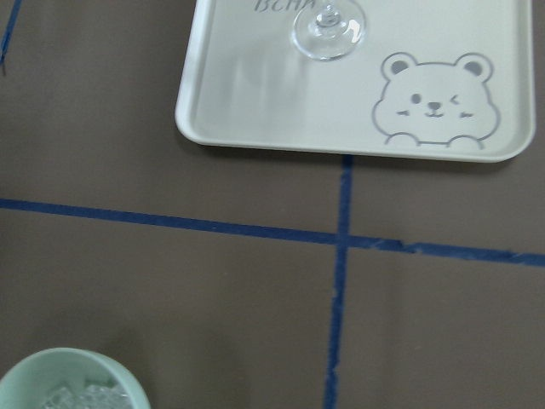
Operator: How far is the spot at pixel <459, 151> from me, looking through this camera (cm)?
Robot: I'd estimate 32.9 centimetres.
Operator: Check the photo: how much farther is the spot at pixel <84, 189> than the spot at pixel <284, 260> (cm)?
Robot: Approximately 5.1 centimetres.
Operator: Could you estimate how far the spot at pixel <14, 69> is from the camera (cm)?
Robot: Approximately 44.1 centimetres.
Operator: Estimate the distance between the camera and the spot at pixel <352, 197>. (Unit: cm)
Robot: Its depth is about 33.9 centimetres.
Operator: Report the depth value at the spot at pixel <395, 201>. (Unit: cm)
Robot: Around 33.2 centimetres.
